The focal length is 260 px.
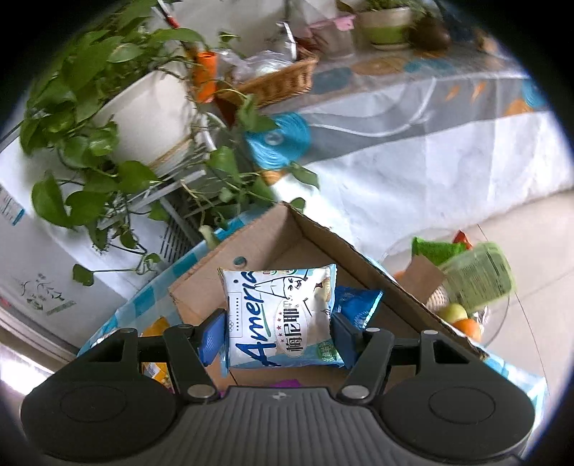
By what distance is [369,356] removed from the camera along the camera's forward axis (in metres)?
0.071

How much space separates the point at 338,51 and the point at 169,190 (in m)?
0.504

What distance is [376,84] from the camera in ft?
1.156

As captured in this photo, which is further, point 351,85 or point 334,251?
point 351,85

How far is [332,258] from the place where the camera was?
1.090 feet

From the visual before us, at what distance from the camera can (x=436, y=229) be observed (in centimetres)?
55.8

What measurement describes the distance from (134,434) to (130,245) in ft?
1.897

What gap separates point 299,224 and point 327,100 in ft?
0.668

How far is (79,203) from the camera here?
282 mm

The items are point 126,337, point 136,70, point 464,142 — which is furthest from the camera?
point 464,142

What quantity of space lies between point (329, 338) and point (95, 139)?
0.327 m

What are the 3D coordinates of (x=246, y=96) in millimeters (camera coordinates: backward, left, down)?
(-346, 48, -217)

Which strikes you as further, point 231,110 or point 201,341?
point 231,110

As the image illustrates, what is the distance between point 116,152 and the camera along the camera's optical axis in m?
0.308

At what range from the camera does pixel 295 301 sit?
13.4 cm

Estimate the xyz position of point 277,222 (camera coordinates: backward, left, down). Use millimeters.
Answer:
(-344, 2, -29)

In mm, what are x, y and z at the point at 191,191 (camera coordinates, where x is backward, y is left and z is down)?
(-346, 119, -73)

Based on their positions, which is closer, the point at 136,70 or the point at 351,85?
the point at 136,70

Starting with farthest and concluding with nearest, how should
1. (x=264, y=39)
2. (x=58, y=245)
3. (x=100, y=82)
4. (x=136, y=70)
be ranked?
(x=264, y=39) > (x=58, y=245) > (x=136, y=70) > (x=100, y=82)

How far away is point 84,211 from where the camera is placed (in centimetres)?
28.8

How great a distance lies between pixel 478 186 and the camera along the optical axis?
474mm

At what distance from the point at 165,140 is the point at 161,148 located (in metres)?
0.013

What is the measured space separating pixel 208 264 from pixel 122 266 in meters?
0.294
